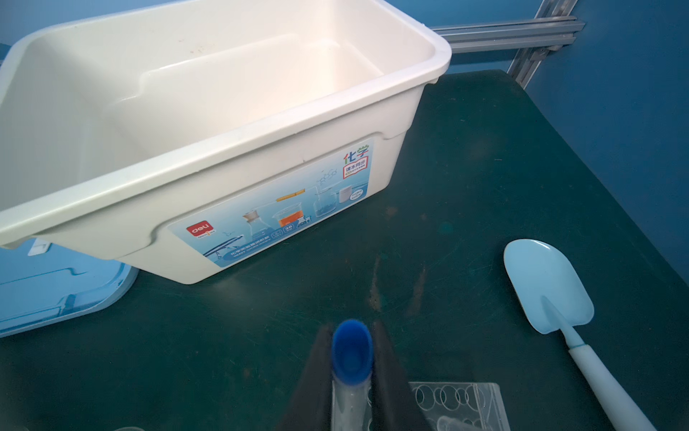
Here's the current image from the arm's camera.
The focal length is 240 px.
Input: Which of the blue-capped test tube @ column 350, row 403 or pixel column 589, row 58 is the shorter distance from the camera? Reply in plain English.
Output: Looking at the blue-capped test tube @ column 350, row 403 and pixel column 589, row 58, what sits nearer the lens is the blue-capped test tube @ column 350, row 403.
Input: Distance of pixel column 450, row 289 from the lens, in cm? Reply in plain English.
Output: Pixel column 450, row 289 has a depth from the camera of 26.2 cm.
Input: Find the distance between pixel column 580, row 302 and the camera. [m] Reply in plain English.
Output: Measured from the camera, pixel column 580, row 302 is 0.243 m away.
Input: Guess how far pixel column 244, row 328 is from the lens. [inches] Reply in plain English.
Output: Pixel column 244, row 328 appears at a camera distance of 9.6 in.
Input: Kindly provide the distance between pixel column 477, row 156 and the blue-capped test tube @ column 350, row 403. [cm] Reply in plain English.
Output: Straight-line distance, pixel column 477, row 156 to the blue-capped test tube @ column 350, row 403: 37.8 cm.
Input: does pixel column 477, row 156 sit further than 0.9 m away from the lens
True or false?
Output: False.
